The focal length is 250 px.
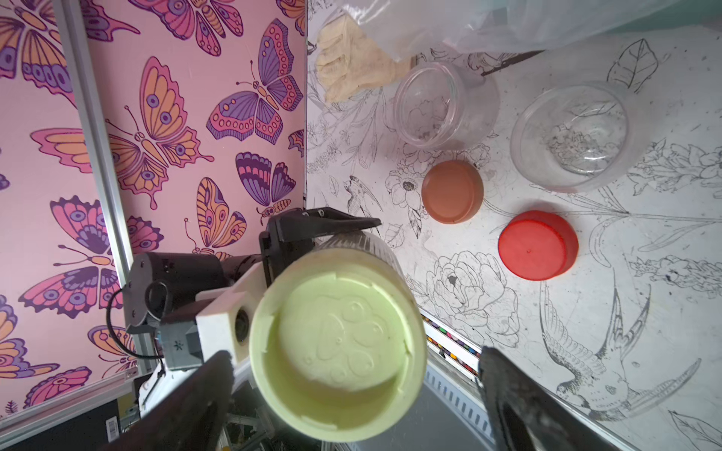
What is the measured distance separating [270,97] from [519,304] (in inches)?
25.54

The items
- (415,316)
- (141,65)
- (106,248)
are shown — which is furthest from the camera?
(106,248)

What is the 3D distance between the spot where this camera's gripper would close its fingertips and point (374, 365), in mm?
28

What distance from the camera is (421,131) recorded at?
0.278 m

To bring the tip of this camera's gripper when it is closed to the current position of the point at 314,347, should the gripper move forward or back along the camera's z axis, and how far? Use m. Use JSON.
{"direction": "forward", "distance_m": 0.026}

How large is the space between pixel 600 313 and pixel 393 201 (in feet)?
0.960

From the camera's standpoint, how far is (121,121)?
0.472m

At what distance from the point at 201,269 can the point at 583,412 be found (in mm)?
430

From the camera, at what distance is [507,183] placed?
1.014 ft

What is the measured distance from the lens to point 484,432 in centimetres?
38.2

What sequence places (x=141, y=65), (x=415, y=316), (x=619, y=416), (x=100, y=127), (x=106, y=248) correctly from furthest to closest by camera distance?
1. (x=106, y=248)
2. (x=141, y=65)
3. (x=100, y=127)
4. (x=619, y=416)
5. (x=415, y=316)

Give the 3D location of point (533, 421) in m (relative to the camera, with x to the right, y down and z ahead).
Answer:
(0.048, 0.050, 0.068)

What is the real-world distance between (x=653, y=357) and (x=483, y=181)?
8.71 inches

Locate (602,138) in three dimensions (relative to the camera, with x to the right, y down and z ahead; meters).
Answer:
(0.236, -0.074, 0.241)

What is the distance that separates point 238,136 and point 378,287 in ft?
2.024

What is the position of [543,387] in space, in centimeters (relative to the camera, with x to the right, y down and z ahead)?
(23.2, 19.0, 31.1)

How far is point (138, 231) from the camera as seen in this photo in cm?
53.6

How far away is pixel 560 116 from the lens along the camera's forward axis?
26.2 cm

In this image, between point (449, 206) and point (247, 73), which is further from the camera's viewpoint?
point (247, 73)

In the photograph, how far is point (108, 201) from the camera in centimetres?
47.4

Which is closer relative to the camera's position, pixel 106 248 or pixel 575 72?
pixel 575 72

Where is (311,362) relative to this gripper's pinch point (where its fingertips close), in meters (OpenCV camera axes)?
(-0.021, 0.013, 0.027)

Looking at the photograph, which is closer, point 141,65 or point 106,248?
point 141,65

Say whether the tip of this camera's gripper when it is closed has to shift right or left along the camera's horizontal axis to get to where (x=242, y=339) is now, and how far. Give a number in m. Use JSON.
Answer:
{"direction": "left", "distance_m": 0.069}

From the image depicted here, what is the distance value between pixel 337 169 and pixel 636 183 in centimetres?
45.1

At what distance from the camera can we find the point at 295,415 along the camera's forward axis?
11.7 centimetres

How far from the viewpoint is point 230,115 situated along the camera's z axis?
1.924ft
